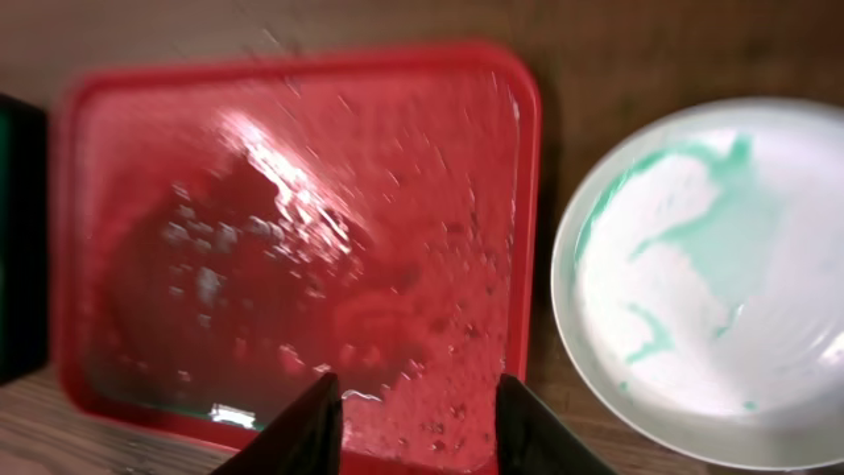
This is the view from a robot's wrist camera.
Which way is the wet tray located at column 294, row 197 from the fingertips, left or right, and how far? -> 9.4cm left, roughly.
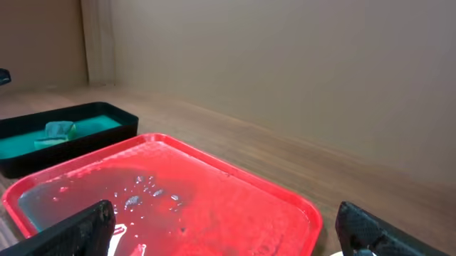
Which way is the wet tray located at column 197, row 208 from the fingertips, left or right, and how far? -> 4.6cm left, roughly.
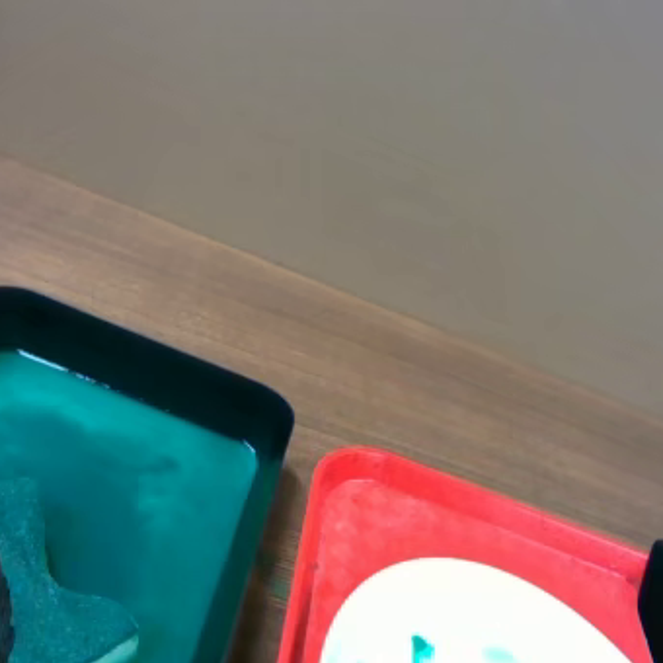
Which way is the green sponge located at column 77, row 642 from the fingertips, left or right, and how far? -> 8.3cm left, roughly.
